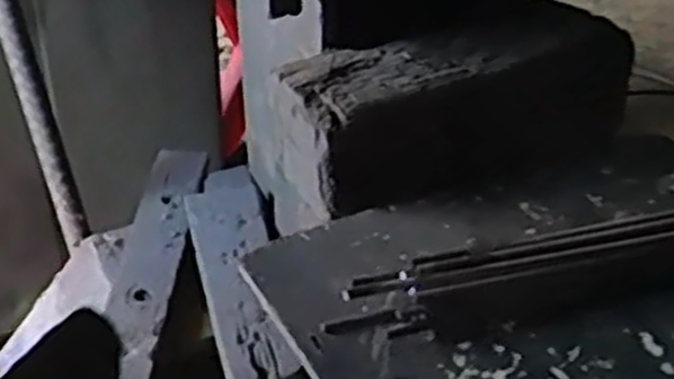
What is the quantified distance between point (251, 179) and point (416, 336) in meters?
0.354

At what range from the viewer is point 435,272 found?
46.1 centimetres

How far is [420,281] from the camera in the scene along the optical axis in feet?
1.507

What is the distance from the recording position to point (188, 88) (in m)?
0.873

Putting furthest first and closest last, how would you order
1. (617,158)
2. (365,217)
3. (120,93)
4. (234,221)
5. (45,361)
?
1. (120,93)
2. (234,221)
3. (617,158)
4. (365,217)
5. (45,361)

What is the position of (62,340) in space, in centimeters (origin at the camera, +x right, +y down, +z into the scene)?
(-6.9, 3.8, 22.2)

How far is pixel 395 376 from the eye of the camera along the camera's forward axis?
43.4 cm

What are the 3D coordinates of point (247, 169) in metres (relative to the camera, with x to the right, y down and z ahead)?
(-0.079, -0.017, 0.780)

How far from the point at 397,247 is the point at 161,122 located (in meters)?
0.435

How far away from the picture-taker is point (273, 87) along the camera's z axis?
1.804ft

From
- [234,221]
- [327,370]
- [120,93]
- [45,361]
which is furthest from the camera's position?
[120,93]

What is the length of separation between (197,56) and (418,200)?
0.394m

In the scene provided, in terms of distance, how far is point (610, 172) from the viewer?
588 mm

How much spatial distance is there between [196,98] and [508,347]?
0.507 meters

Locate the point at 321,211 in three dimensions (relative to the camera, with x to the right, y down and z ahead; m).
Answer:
(-0.009, 0.013, 0.542)

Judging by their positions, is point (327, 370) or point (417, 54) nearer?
point (327, 370)

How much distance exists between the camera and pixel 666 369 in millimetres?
456

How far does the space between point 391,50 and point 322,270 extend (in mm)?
163

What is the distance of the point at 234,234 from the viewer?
0.713 meters

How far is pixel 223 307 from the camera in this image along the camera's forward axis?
0.650 m

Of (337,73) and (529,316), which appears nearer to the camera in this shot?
(529,316)

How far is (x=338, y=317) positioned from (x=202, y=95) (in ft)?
1.536

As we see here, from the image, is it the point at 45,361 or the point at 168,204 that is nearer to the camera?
the point at 45,361
